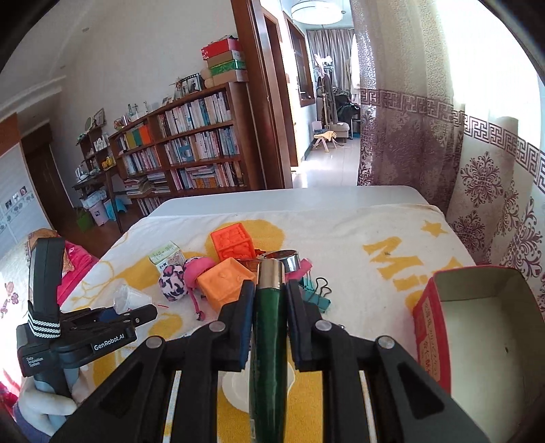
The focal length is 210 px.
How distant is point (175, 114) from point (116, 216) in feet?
4.34

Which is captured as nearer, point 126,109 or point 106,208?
point 126,109

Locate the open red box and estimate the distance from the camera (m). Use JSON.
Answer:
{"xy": [429, 327], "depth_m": 0.140}

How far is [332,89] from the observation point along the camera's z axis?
2.96 m

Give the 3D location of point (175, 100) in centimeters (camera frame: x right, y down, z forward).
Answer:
(-67.4, -96.4, 119.9)

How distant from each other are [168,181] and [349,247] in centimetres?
176.1

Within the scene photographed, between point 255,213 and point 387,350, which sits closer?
point 387,350

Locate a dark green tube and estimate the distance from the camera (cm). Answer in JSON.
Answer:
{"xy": [267, 340], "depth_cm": 8.7}

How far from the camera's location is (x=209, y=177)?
1.56 meters

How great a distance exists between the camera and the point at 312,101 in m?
3.20

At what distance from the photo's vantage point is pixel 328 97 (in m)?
3.04

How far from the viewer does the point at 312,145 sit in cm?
331.5

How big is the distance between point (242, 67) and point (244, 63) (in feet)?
0.21

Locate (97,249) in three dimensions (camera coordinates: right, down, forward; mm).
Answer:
(-1928, 190, 1784)

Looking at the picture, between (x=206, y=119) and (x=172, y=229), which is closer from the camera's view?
(x=172, y=229)

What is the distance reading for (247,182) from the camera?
1421 mm

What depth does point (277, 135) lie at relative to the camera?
138.6 cm

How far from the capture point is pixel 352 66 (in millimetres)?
2292

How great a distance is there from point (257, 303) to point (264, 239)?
0.881 ft
